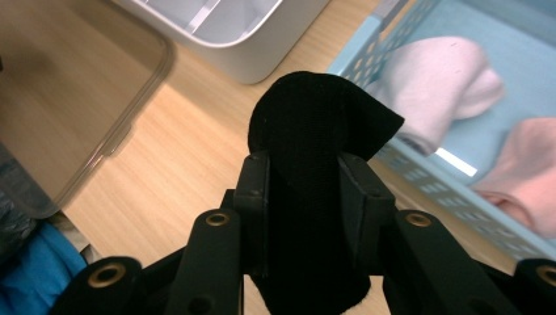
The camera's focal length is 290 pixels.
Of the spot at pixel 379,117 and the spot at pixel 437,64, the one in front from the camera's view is the spot at pixel 379,117.
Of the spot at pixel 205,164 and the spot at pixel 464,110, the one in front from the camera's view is the spot at pixel 464,110.
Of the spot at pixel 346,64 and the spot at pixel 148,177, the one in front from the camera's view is the spot at pixel 346,64.
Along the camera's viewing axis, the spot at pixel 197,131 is 11.2 inches out.
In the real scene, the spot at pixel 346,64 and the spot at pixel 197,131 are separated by 6.5 inches, point to point.
